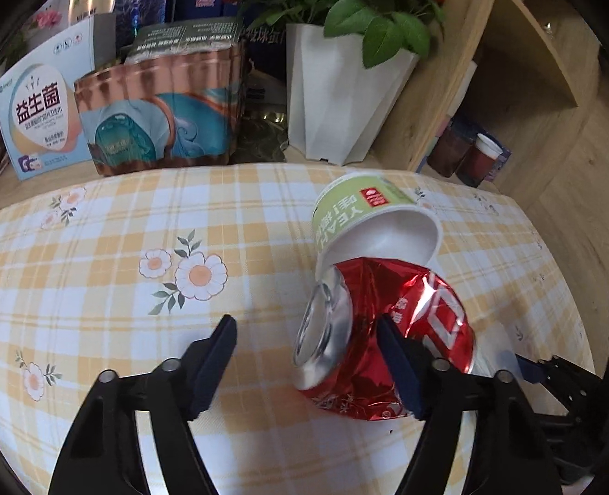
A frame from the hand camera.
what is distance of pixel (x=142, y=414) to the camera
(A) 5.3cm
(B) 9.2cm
(B)
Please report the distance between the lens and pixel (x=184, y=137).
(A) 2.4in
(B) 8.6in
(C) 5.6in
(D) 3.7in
(B)
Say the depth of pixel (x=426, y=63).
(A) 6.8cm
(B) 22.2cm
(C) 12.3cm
(B)
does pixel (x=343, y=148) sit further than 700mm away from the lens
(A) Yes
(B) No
(B)
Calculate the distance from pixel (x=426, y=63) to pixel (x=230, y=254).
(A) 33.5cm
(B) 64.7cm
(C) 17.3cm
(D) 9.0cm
(A)
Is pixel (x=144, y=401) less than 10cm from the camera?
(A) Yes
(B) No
(A)
